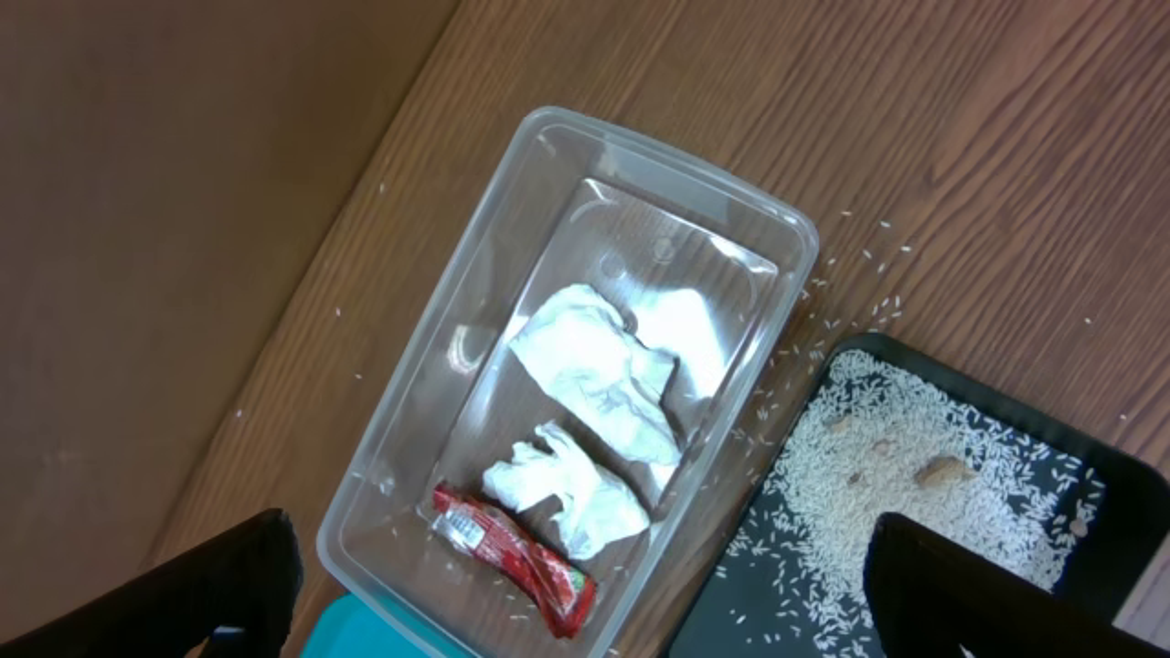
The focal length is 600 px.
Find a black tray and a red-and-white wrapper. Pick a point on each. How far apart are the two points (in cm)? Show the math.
Black tray: pixel (1097, 551), depth ≈ 33.6 cm
Red-and-white wrapper: pixel (516, 556), depth ≈ 41.4 cm
Difference in the image plane ≈ 34.2 cm
Depth difference = 41.4 - 33.6 = 7.8 cm
Distance = √(difference in the image plane² + depth difference²) = √(34.2² + 7.8²) = 35.1 cm
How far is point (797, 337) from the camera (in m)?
0.40
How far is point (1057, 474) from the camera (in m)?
0.35
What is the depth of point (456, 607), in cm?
44.6
